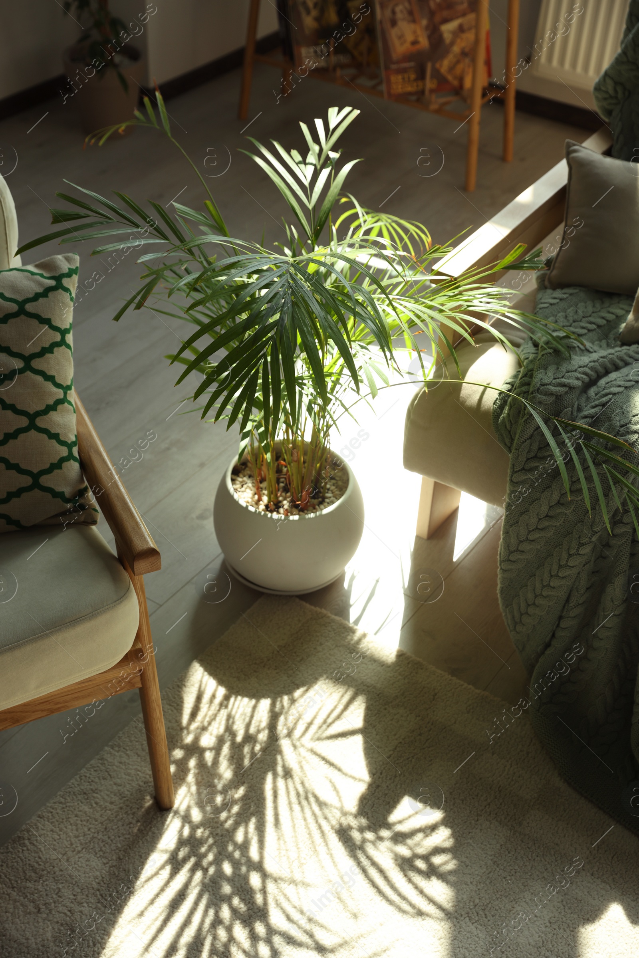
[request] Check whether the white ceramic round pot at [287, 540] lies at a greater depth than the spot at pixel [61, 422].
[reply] Yes
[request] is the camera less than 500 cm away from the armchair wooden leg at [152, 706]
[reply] Yes
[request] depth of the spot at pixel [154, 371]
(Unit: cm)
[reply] Roughly 340 cm
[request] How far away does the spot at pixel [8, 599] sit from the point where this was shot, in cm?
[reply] Roughly 216 cm
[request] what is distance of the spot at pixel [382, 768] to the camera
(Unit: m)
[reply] Roughly 2.51 m
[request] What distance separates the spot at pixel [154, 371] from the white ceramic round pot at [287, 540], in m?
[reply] Roughly 0.95 m
